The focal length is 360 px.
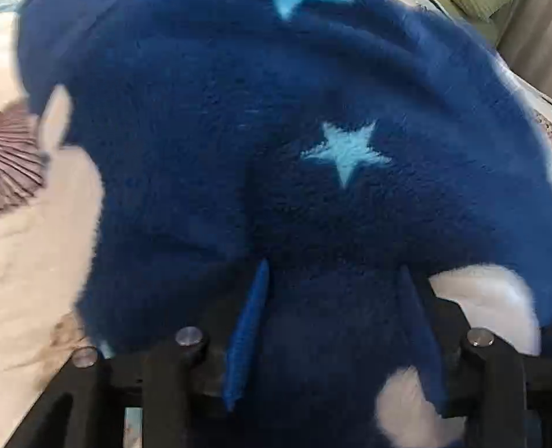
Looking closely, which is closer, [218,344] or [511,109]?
[218,344]

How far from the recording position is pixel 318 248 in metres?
0.103

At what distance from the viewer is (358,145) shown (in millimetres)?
109

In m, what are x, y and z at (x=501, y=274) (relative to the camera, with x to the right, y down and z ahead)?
(0.075, 0.019, 0.104)

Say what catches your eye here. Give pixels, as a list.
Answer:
- blue fleece garment (289, 142)

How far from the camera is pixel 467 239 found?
4.10 inches

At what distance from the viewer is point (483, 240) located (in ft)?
0.345

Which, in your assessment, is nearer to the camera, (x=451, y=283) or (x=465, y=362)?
(x=465, y=362)

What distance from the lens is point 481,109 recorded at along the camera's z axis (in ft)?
0.417

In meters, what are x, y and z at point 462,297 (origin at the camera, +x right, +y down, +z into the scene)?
(0.057, 0.025, 0.099)

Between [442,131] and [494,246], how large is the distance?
0.046m

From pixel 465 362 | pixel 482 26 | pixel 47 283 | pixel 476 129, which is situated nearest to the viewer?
pixel 465 362

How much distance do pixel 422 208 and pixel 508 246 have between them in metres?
0.039

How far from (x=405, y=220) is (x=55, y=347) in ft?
0.526

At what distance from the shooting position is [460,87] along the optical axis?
0.127 m

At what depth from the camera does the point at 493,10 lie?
678mm

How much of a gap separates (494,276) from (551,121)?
495mm

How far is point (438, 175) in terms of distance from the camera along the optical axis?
0.109 meters
